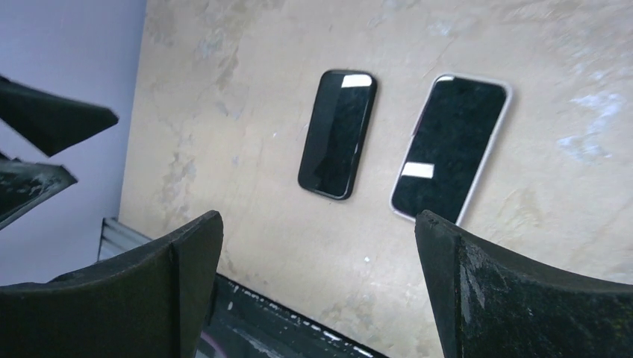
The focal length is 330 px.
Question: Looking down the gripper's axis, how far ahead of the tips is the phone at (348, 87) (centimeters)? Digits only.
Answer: 24.5

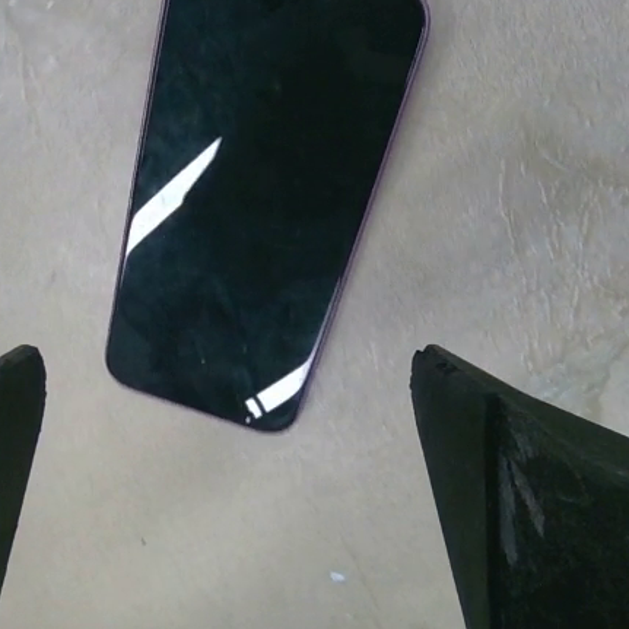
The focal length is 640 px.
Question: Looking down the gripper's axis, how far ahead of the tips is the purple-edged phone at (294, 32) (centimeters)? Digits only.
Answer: 7.7

